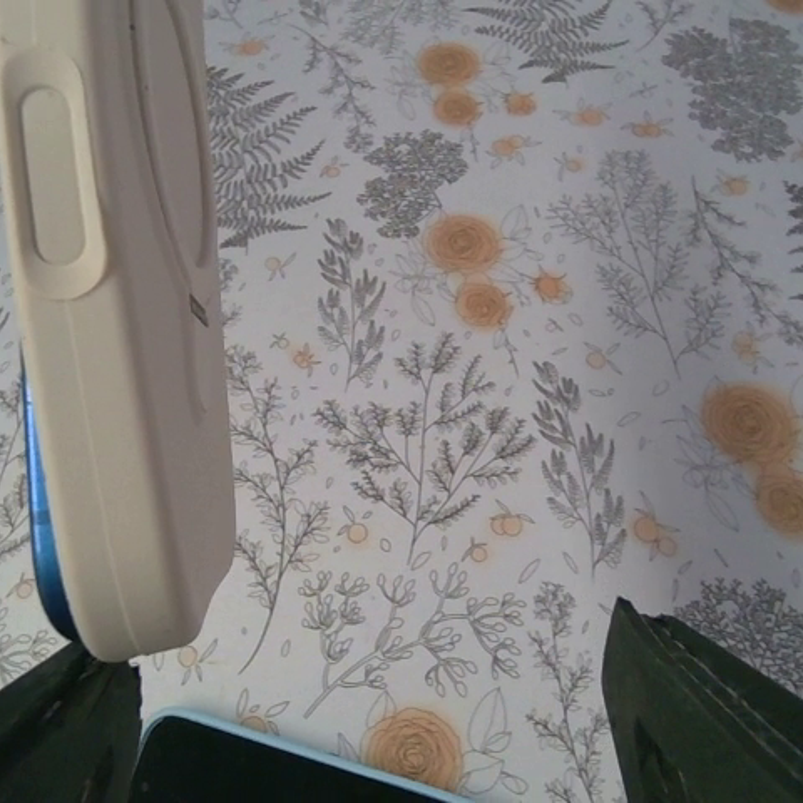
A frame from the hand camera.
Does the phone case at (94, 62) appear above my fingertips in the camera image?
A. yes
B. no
A

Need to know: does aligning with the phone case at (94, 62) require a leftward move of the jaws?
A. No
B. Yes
B

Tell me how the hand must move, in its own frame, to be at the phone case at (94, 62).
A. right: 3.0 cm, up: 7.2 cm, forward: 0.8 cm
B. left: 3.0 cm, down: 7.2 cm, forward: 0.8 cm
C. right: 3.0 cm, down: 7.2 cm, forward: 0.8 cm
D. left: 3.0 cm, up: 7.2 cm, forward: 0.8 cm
D

